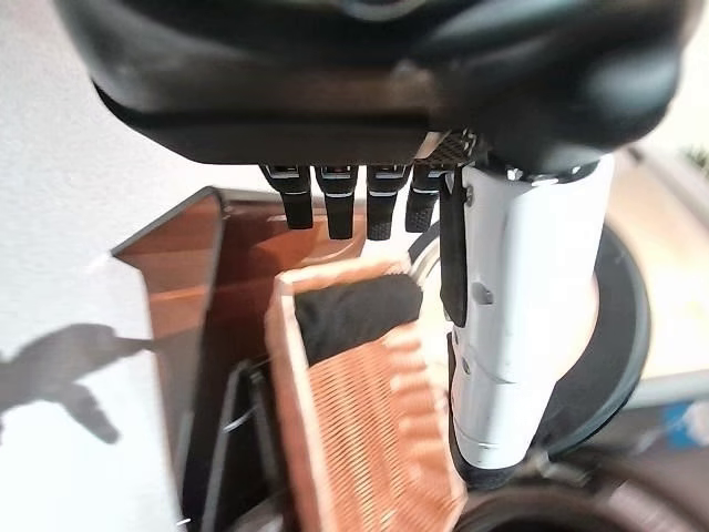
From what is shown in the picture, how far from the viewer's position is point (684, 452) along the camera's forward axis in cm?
39.1

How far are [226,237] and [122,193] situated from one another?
0.344 meters

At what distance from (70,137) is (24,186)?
10.3 centimetres

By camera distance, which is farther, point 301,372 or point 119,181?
point 119,181

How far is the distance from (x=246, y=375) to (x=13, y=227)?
0.387 meters

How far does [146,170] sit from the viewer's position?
2.004ft

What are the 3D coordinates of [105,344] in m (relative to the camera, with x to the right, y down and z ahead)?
(-0.360, 0.116, 0.496)

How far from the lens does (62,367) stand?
1.492ft

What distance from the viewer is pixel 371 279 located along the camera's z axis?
416 mm

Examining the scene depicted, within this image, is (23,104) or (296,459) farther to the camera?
(23,104)

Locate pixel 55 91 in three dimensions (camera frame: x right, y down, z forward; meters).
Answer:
(-0.471, -0.257, 0.541)

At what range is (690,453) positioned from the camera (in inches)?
15.29

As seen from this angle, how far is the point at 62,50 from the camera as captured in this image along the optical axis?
1.850 feet

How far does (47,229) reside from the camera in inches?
19.10

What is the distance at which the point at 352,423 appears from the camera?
1.442 ft

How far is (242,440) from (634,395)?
0.463m

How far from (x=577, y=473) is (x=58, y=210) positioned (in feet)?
2.501

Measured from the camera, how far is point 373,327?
0.403m

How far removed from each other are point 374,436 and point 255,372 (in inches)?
7.80

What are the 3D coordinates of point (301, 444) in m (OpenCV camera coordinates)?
(-0.055, 0.160, 0.311)

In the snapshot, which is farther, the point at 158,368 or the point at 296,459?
the point at 158,368
